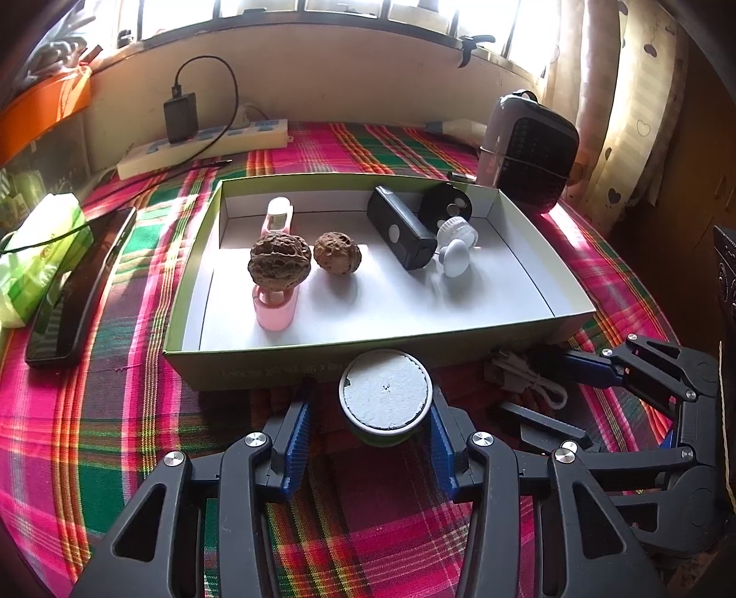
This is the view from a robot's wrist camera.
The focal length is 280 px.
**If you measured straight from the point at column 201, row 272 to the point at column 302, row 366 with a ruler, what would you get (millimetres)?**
That's roughly 86mm.

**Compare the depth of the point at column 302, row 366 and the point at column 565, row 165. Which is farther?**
the point at column 565, row 165

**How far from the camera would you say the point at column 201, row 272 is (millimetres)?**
About 140mm.

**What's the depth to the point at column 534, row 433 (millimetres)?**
I'd estimate 103mm.

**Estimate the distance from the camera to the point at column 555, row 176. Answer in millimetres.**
I'd say 242mm.

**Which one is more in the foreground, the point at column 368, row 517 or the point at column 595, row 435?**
Should be the point at column 368, row 517.

